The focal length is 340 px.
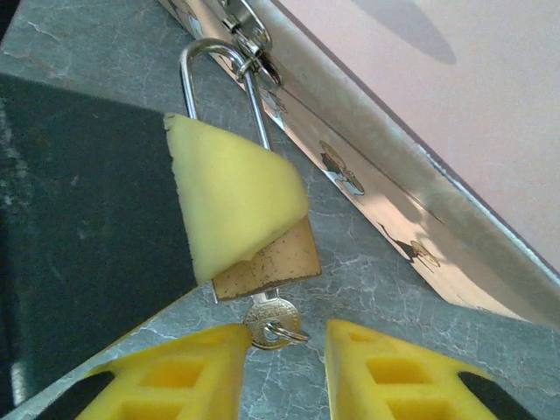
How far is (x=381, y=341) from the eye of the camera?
3.01 inches

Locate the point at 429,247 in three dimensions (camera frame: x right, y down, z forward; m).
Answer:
(0.049, 0.013, 0.115)

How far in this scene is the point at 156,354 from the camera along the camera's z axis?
0.071m

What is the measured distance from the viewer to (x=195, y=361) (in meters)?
0.071

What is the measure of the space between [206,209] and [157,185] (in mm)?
11

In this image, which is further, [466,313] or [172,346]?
[466,313]

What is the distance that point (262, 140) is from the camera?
10.6cm

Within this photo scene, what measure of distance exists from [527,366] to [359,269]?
0.081m

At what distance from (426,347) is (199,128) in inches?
5.38

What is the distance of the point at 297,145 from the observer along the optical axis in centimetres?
16.5

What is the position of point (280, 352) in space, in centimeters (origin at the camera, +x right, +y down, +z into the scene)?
(-0.1, 6.5, 15.4)

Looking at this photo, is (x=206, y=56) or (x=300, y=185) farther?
(x=206, y=56)

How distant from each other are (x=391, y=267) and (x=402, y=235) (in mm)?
31

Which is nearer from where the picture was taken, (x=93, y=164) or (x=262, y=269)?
(x=93, y=164)

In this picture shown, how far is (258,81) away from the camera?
0.129m

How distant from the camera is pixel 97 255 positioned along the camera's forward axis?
2.44 inches

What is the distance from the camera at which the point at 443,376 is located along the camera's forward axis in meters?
0.063

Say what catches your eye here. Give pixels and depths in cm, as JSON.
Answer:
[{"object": "key", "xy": [271, 320], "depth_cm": 9.4}, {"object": "padlock", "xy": [278, 261], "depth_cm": 9.0}]
